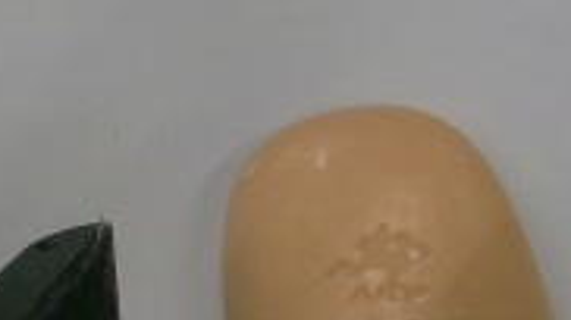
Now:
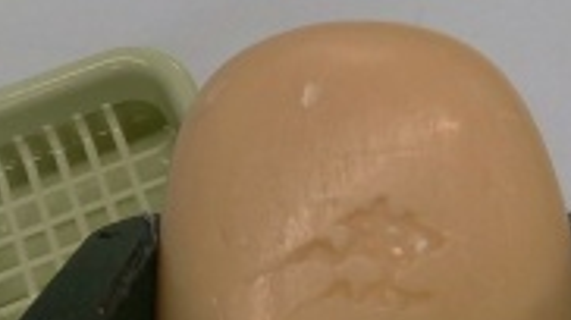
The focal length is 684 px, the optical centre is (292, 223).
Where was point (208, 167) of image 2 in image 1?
moved
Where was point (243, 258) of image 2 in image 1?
moved
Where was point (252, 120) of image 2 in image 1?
moved
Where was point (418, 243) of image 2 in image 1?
moved
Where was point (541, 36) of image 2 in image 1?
out of view
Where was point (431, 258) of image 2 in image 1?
moved
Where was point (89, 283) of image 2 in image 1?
on the gripper
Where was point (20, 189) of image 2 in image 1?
out of view
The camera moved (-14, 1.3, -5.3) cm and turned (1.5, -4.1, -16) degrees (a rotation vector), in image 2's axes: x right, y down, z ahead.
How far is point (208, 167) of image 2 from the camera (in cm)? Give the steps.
Same point in image 1: it moved, so can't triangulate
Depth by eye: about 8.6 cm
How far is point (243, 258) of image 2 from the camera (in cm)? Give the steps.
Same point in image 1: it moved, so can't triangulate
Depth by eye: about 7.9 cm
